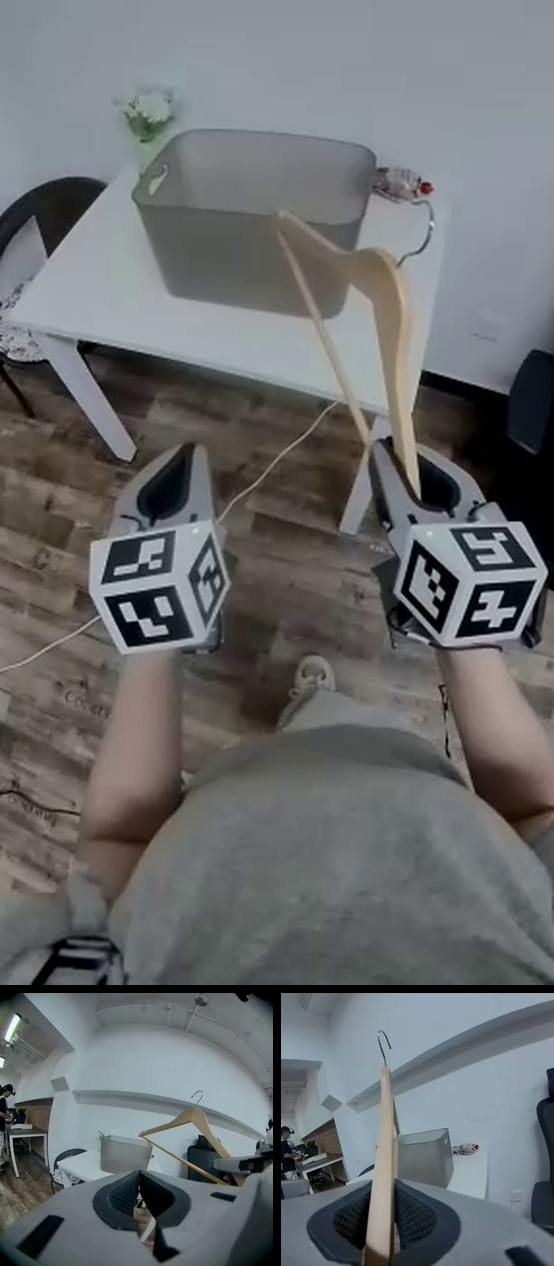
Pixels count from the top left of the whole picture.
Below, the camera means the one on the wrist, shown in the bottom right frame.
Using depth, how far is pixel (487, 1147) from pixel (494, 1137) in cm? 8.1 cm.
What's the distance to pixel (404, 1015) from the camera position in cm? 67.7 cm.
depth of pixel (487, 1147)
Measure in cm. 80.4 cm.
